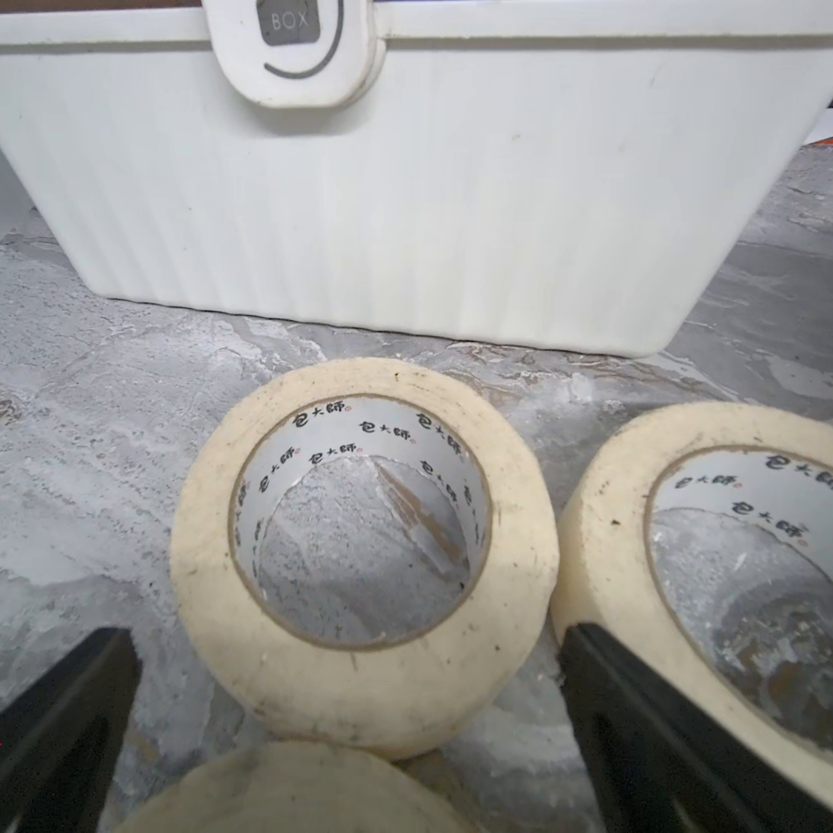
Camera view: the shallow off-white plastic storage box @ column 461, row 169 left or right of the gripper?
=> right
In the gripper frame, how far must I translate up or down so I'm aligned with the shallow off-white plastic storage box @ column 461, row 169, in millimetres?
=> up by 79
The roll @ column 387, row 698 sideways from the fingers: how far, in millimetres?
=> right by 9
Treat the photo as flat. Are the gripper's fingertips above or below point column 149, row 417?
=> below
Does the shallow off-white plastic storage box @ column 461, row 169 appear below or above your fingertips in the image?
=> above
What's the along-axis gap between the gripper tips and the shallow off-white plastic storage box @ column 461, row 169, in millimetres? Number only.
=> 116
